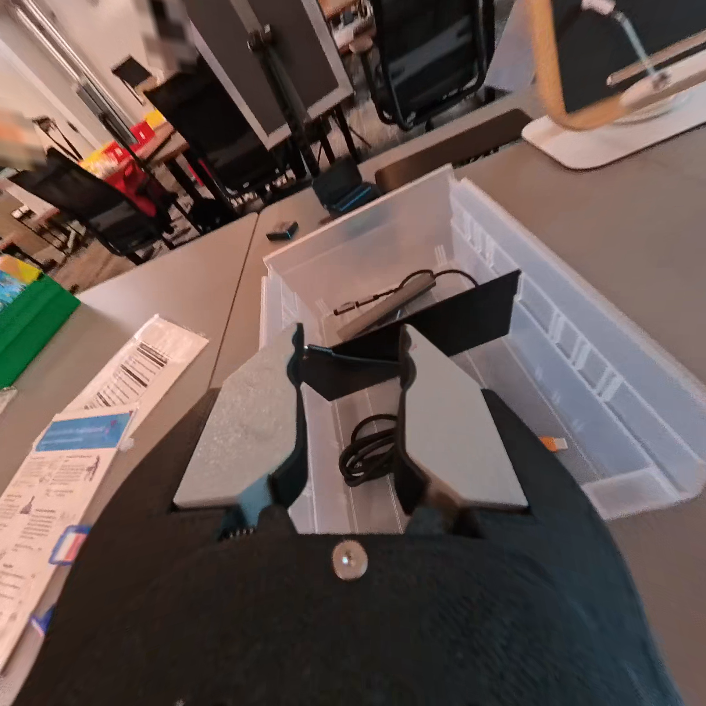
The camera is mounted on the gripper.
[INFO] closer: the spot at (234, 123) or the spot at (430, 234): The spot at (430, 234).
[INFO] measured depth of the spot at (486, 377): 26 centimeters.
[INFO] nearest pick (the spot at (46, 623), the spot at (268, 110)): The spot at (46, 623).
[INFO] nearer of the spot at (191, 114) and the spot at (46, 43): The spot at (191, 114).
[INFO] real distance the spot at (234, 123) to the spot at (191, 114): 23 centimeters.
